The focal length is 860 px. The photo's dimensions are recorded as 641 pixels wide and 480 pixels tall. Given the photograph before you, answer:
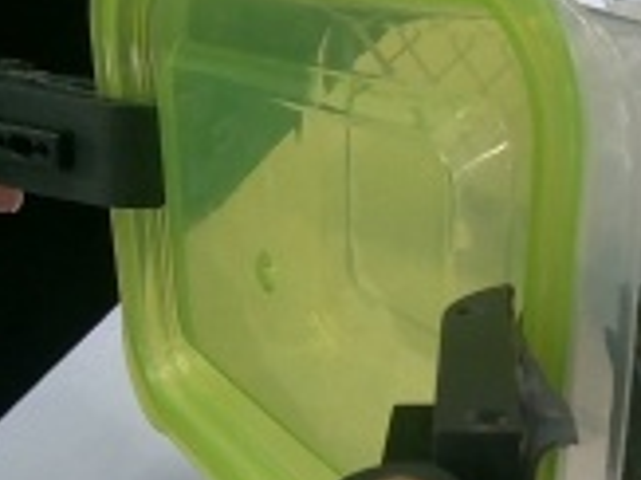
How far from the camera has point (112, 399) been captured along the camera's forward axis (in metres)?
0.51

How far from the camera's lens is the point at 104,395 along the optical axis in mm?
519

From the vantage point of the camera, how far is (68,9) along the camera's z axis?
120.2cm

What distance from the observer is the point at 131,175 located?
21.0 cm

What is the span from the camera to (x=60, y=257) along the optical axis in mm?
1316

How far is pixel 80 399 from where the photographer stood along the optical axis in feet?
1.73

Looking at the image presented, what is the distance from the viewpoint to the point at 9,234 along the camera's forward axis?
4.168ft

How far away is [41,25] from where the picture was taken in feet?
3.92
